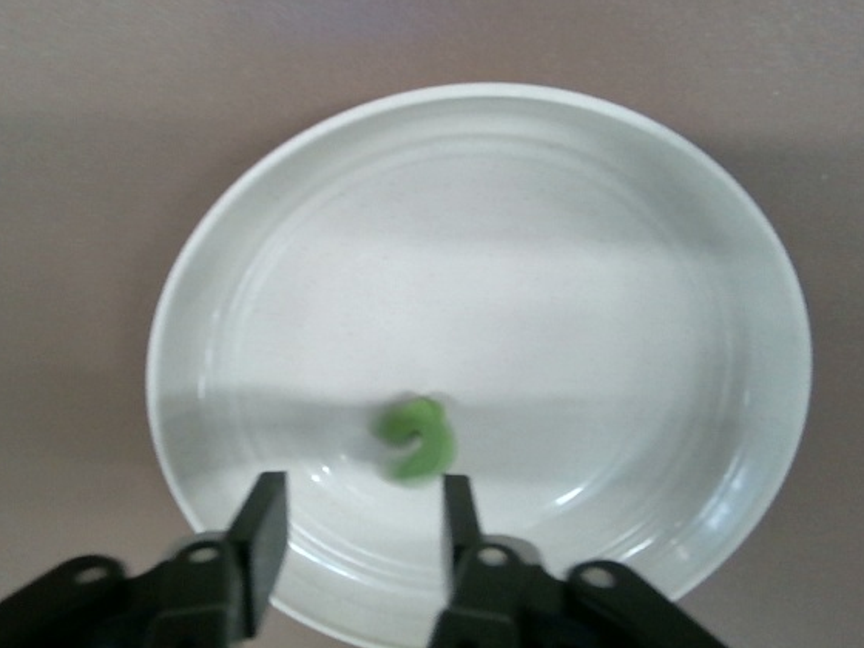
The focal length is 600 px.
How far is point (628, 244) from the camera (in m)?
0.18
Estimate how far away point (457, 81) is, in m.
0.17
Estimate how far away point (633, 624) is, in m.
0.10
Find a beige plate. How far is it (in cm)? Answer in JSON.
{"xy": [526, 229], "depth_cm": 18.0}
